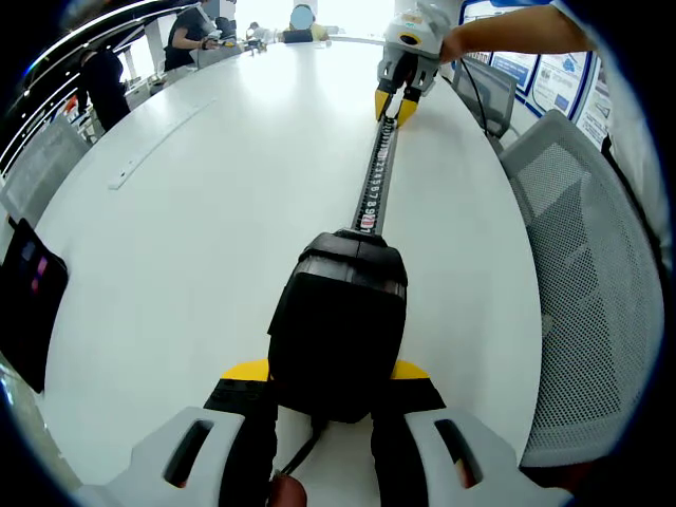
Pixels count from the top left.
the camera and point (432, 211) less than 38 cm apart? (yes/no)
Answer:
yes
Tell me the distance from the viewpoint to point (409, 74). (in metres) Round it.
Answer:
0.23 m
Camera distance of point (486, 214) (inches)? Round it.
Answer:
8 in
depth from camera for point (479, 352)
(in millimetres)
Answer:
144 mm
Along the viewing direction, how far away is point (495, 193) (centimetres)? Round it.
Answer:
23 cm
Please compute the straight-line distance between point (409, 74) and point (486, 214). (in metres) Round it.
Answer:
0.23 m
